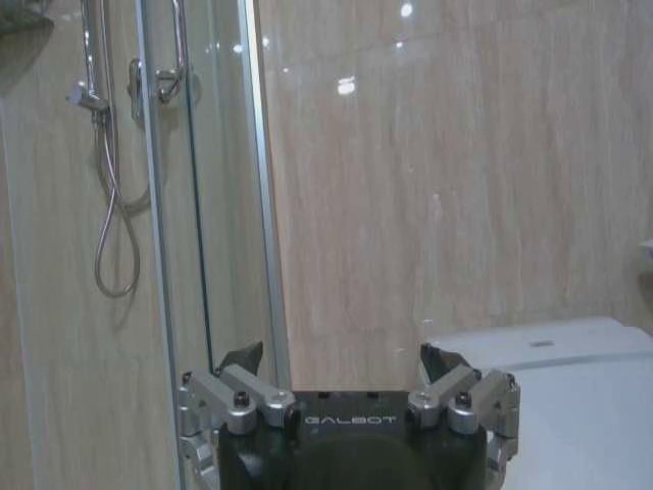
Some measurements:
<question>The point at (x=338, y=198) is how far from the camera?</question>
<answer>~95.6 centimetres</answer>
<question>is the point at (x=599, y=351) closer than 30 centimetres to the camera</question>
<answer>Nope</answer>
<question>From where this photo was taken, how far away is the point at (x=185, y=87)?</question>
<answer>~58.3 centimetres</answer>
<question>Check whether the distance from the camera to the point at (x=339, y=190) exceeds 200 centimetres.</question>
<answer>Nope</answer>
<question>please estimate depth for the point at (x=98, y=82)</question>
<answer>~101.4 centimetres</answer>
